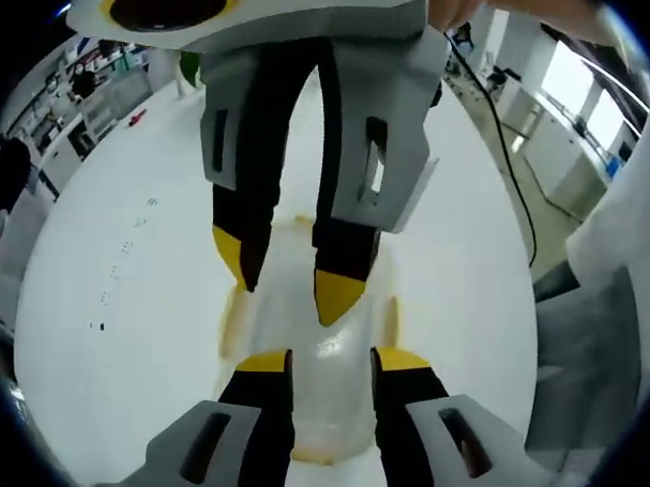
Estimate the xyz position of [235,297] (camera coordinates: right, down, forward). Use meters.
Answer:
(-0.094, 0.055, 0.220)

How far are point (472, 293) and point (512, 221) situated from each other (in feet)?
0.601

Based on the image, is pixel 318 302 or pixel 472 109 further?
pixel 472 109

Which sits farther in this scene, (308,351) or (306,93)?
(306,93)

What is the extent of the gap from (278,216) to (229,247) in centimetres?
16.6

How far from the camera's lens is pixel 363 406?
0.169 m

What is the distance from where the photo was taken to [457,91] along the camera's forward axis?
8.194 feet

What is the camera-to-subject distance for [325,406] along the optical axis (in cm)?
16.9

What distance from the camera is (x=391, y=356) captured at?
89 millimetres

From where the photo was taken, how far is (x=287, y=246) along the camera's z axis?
252mm

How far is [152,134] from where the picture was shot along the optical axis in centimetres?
39.8

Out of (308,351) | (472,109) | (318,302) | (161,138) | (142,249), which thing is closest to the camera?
(318,302)

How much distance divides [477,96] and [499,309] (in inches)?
167.26

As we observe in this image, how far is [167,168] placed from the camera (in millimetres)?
323

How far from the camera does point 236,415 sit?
4.9 centimetres

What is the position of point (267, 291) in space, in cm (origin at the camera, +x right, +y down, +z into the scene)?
(-5.9, 4.9, 22.5)

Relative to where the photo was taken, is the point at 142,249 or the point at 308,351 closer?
the point at 308,351

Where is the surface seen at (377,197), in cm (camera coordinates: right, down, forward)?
(1.7, -1.5, 7.0)

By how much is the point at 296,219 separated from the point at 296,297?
0.094 meters

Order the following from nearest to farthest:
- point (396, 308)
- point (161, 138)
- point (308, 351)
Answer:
point (308, 351) < point (396, 308) < point (161, 138)

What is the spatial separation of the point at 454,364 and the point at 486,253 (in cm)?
15.9

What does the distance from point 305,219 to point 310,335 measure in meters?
0.133

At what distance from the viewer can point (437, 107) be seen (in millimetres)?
475
